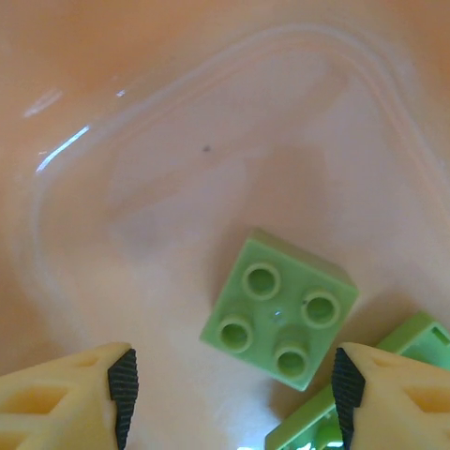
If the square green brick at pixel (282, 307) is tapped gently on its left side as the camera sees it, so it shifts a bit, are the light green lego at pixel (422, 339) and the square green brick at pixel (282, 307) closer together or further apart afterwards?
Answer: Closer together.
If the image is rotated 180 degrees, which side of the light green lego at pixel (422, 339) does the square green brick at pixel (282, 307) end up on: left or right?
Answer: Right.
